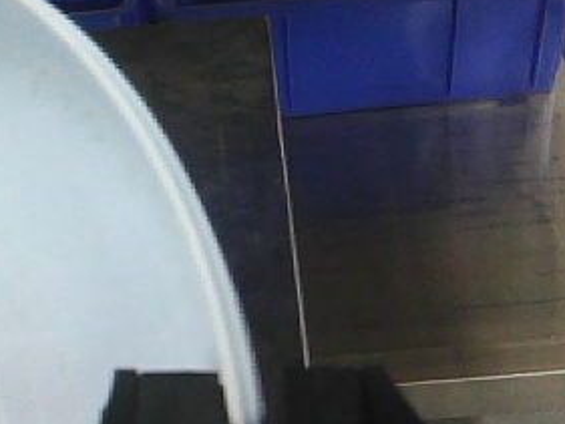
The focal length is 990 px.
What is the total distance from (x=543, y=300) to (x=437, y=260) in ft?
0.371

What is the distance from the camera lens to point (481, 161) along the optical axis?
1143 millimetres

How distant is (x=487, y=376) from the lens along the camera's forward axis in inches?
35.77

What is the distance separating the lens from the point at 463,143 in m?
1.167

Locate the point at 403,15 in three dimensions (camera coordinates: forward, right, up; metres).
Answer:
(1.123, 0.135, 0.221)

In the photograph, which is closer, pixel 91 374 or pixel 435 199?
pixel 91 374

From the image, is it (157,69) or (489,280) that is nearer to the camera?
(157,69)

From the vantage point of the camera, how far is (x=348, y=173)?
1.147m

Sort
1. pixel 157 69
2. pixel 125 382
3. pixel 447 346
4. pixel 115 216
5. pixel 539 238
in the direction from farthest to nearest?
pixel 539 238
pixel 447 346
pixel 157 69
pixel 115 216
pixel 125 382

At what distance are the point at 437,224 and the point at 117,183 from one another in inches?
37.00

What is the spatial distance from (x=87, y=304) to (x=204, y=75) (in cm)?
43.4

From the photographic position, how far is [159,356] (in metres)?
0.146

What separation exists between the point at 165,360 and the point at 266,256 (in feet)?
1.064

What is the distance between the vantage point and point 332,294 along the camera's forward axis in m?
1.011

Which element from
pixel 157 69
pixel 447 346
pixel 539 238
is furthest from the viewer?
pixel 539 238

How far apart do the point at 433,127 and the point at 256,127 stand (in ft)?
2.253

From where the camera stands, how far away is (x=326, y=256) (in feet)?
3.450

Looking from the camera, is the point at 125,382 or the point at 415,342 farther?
the point at 415,342

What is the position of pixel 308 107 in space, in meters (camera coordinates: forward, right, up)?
(1.219, 0.032, 0.128)

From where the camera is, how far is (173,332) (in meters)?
0.144

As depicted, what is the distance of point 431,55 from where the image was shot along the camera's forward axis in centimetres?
117.1

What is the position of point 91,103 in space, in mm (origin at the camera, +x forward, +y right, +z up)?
(149, -29, 16)
